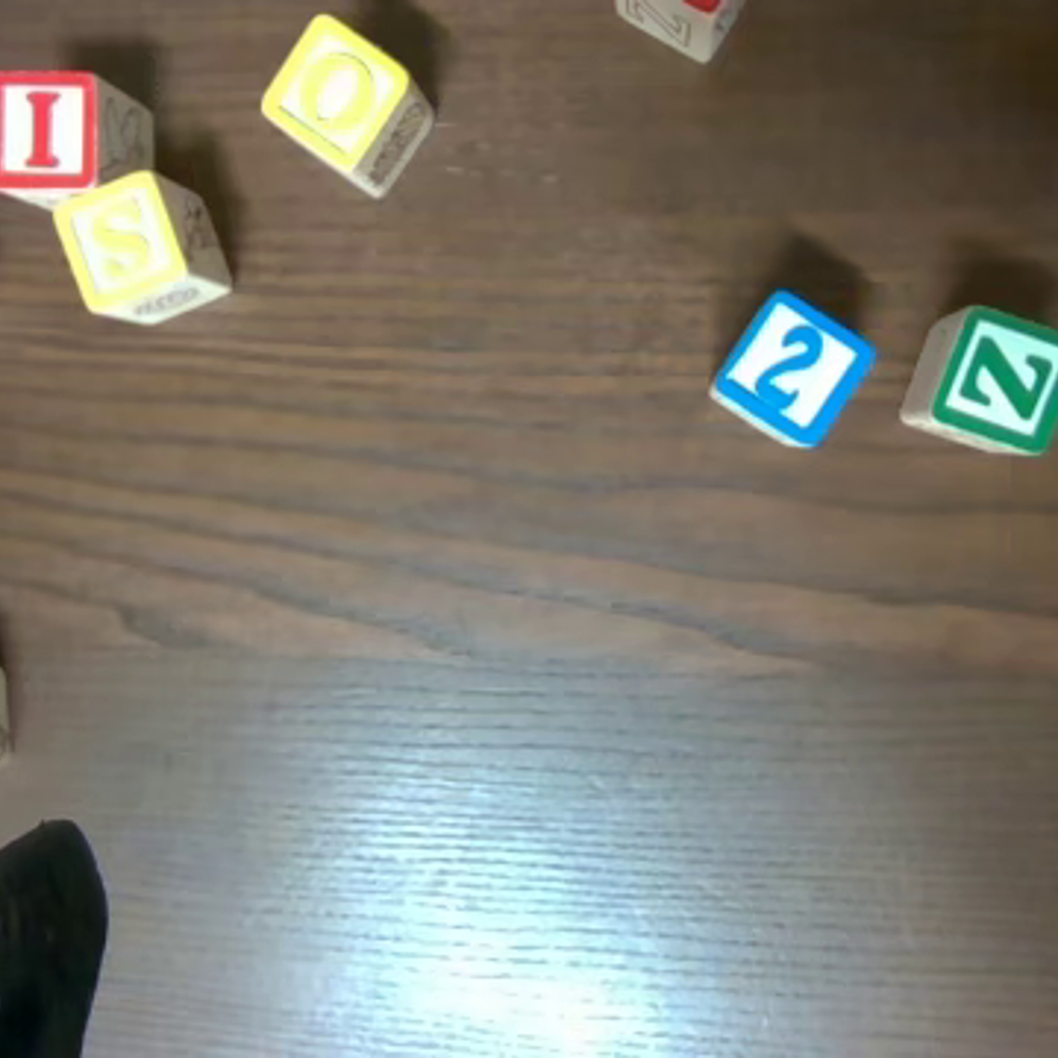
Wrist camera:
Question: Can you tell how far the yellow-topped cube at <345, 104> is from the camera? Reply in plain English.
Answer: Seen from the camera, the yellow-topped cube at <345, 104> lies at a depth of 9.5 in.

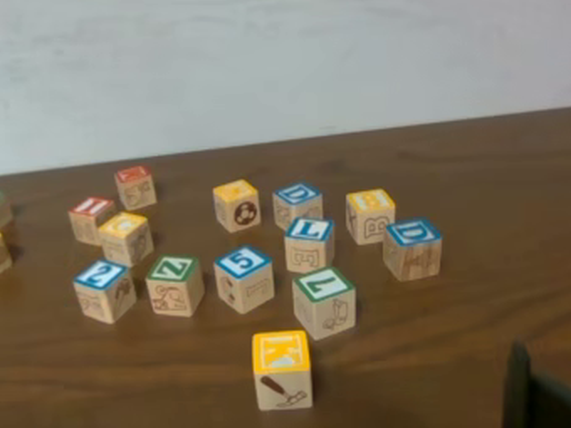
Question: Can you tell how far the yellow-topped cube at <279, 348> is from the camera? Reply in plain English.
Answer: Seen from the camera, the yellow-topped cube at <279, 348> lies at a depth of 11.7 in.

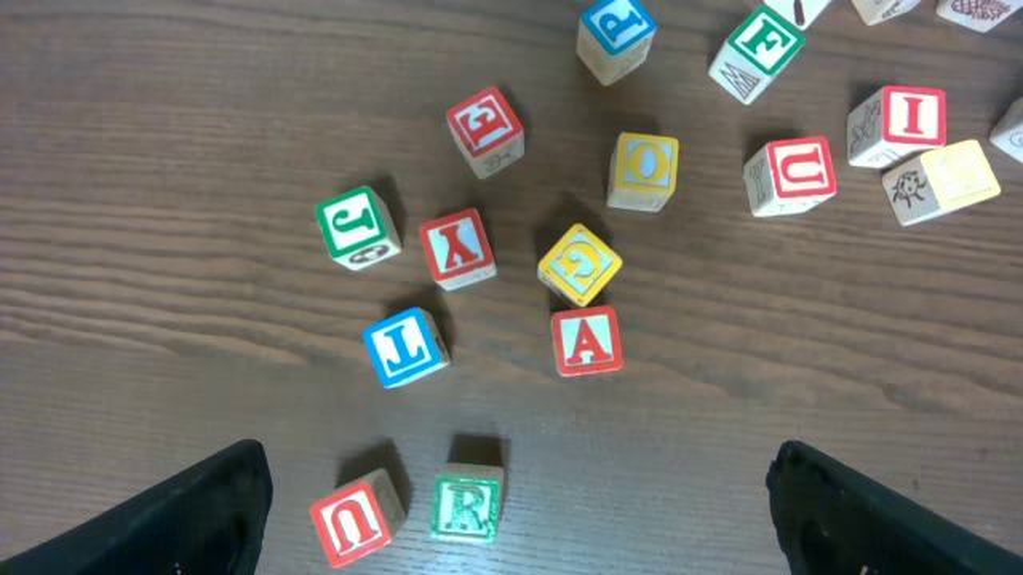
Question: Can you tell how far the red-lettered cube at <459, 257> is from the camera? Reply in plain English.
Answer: Seen from the camera, the red-lettered cube at <459, 257> lies at a depth of 9.8 in.

